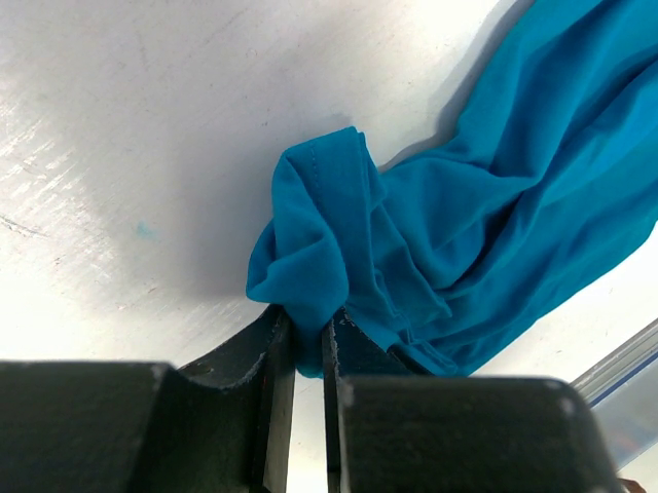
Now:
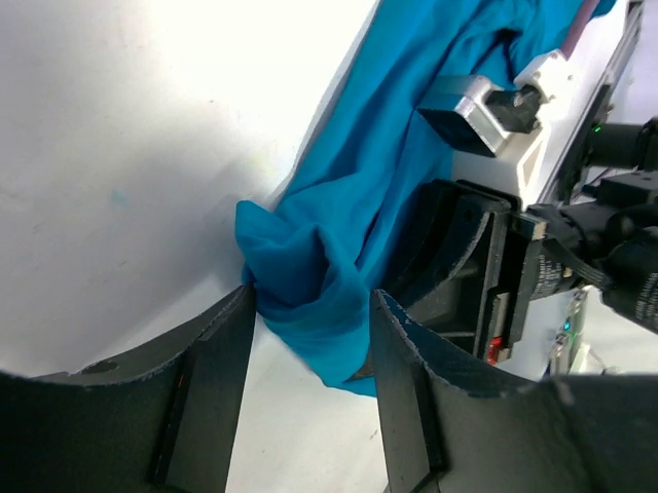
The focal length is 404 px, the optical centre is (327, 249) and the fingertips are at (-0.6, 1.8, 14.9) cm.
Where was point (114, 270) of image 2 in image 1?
[142, 296]
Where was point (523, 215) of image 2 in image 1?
out of view
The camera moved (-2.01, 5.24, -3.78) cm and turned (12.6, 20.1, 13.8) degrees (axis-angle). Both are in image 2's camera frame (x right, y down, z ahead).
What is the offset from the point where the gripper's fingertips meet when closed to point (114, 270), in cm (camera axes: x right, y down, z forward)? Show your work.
Match in image 1: (142, 296)
Lens distortion: small
Corrected for the turn = (142, 296) rotated by (-12.6, -20.1, -13.8) degrees = (-59, 499)
Disparity in y = 499 - 270 = 229 px
Pixels from centre = 499 - 249 = 250 px
Depth = (focal length * move down - pixels from centre * move ahead) / disparity = (404 * 5.24 - 250 * (-3.78)) / 229 = (2116.96 - (-945)) / 229 = 3061.96 / 229 = 13.4 cm
Right of the camera = (x - centre x) * depth / focal length = (114 - 327) * 13.4 / 404 = -7.1 cm
Down from the camera = (y - centre y) * depth / focal length = (270 - 249) * 13.4 / 404 = 0.7 cm
From the fingertips = (right, down, depth) - fingertips = (-7.1, 0.7, 13.4) - (-0.6, 1.8, 14.9) = (-6.5, -1.1, -1.5) cm
If I closed now, would that point be between the fingertips? no
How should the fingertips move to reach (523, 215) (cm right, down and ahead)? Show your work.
Match in image 1: out of view, so can't triangulate
Estimated depth: about 20.8 cm
Right of the camera = (x - centre x) * depth / focal length = (523 - 327) * 20.8 / 404 = 10.1 cm
Down from the camera = (y - centre y) * depth / focal length = (215 - 249) * 20.8 / 404 = -1.8 cm
From the fingertips = (right, down, depth) - fingertips = (10.1, -1.8, 20.8) - (-0.6, 1.8, 14.9) = (10.7, -3.6, 5.9) cm
If I closed now, would that point be between the fingertips? no
